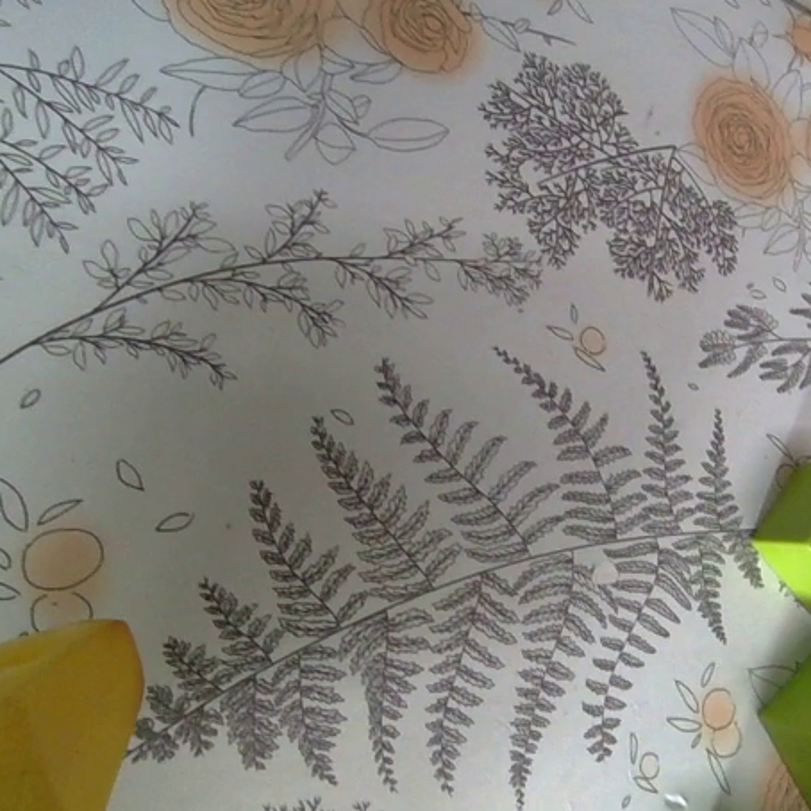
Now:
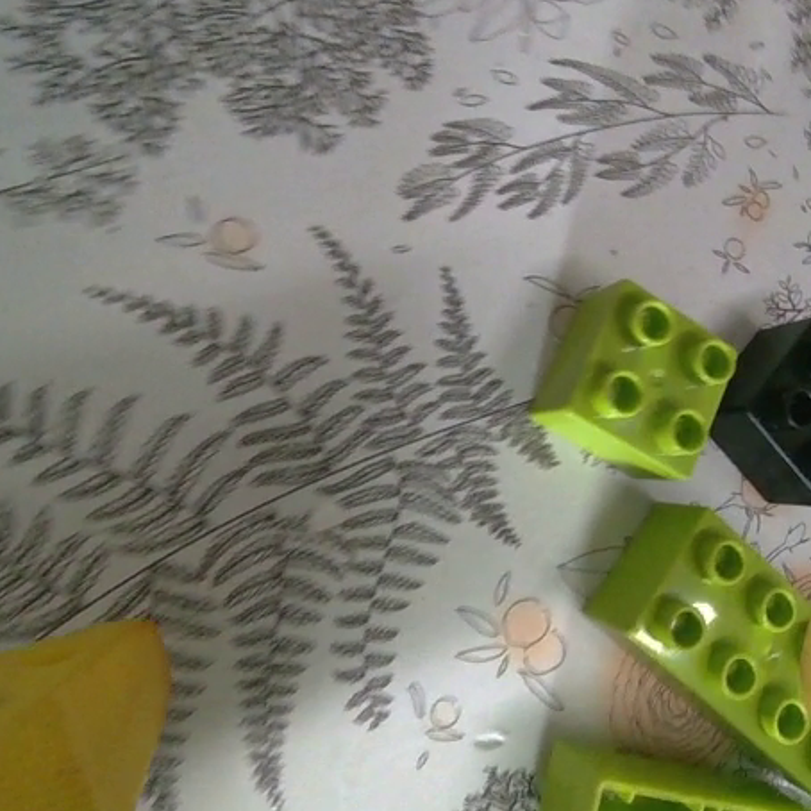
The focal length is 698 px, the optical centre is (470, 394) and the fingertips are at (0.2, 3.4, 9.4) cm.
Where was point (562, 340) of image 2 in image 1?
[782, 489]
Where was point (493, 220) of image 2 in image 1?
[754, 385]
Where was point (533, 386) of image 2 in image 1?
[757, 519]
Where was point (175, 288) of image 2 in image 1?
[549, 366]
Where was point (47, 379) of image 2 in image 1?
[452, 406]
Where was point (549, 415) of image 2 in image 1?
[768, 545]
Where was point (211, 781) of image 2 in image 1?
[481, 765]
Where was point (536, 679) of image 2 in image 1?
[717, 760]
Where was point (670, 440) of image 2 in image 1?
out of view
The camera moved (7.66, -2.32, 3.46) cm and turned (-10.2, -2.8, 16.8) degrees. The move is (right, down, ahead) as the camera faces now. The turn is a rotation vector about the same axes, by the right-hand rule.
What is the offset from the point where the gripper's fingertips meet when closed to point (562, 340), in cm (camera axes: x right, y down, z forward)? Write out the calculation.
Match in image 1: (782, 489)
Lens distortion: small
With the camera's turn undone = (782, 489) rotated by (10.2, 2.8, -16.8) degrees = (821, 265)
Shift in x = 821 - 562 = 259 px
Pixels from centre = 821 - 470 = 351 px
Depth = (focal length · move right - pixels from centre · move ahead) / shift = (698 · 7.66 - 351 · 3.46) / 259 = (5346.68 - 1214.46) / 259 = 4132.22 / 259 = 16.0 cm
Right of the camera = (x - centre x) · depth / focal length = (562 - 470) · 16.0 / 698 = 2.1 cm
Down from the camera = (y - centre y) · depth / focal length = (340 - 394) · 16.0 / 698 = -1.2 cm
From the fingertips = (right, down, depth) - fingertips = (2.1, -1.2, 16.0) - (0.2, 3.4, 9.4) = (1.9, -4.6, 6.6) cm
Between the fingers? no
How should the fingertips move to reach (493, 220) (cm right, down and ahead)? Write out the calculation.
Match in image 1: (754, 385)
Lens distortion: small
With the camera's turn undone = (754, 385) rotated by (10.2, 2.8, -16.8) degrees = (769, 167)
Shift in x = 769 - 493 = 276 px
Pixels from centre = 769 - 470 = 299 px
Depth = (focal length · move right - pixels from centre · move ahead) / shift = (698 · 7.66 - 299 · 3.46) / 276 = (5346.68 - 1034.54) / 276 = 4312.14 / 276 = 15.6 cm
Right of the camera = (x - centre x) · depth / focal length = (493 - 470) · 15.6 / 698 = 0.5 cm
Down from the camera = (y - centre y) · depth / focal length = (220 - 394) · 15.6 / 698 = -3.9 cm
From the fingertips = (right, down, depth) - fingertips = (0.5, -3.9, 15.6) - (0.2, 3.4, 9.4) = (0.3, -7.3, 6.2) cm
Between the fingers? no
